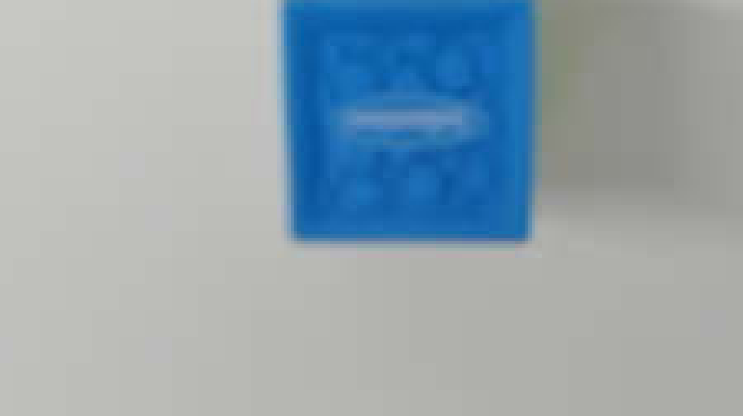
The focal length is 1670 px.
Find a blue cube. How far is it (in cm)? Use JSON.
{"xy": [404, 64], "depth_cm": 35.5}
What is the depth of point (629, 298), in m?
0.474
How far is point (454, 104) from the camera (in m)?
0.358
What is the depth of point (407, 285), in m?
0.473
